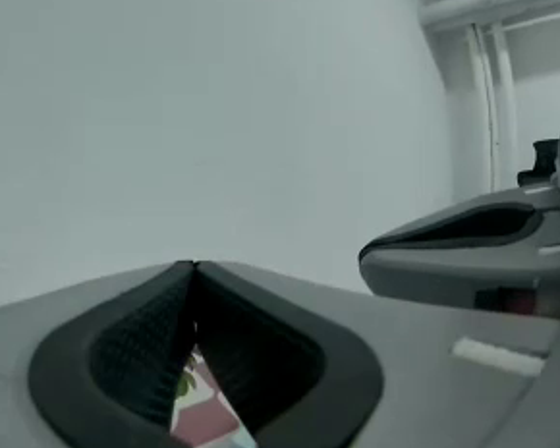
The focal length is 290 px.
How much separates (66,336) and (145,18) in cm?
68.0

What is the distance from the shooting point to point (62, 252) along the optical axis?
18.94 inches

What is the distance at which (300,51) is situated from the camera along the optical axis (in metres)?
0.859

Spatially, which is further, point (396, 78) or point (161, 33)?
point (396, 78)

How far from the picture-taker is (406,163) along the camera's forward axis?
1.548m

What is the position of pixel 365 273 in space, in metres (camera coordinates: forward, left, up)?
(0.153, -0.042, -0.025)

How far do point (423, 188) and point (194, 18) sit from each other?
164.2 cm

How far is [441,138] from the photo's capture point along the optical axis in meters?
2.023

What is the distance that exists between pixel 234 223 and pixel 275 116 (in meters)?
0.327

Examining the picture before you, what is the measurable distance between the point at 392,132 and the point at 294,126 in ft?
2.416

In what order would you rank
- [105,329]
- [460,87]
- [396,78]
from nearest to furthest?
1. [105,329]
2. [396,78]
3. [460,87]

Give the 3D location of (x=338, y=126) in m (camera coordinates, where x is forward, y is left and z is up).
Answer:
(1.053, -0.226, 0.342)

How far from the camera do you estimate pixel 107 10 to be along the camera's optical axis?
417 mm

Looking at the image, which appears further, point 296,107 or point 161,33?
point 296,107

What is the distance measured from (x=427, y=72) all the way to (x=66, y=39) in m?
2.114

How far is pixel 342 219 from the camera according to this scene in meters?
1.143

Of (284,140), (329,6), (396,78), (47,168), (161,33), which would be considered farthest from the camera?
(396,78)

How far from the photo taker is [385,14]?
1.311m

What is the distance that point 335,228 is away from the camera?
1.113 meters

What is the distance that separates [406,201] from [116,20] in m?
1.557

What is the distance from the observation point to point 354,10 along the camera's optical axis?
1.085m

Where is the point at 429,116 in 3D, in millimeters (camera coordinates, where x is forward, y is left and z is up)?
(1819, -1002, 624)

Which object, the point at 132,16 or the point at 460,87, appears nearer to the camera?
the point at 132,16
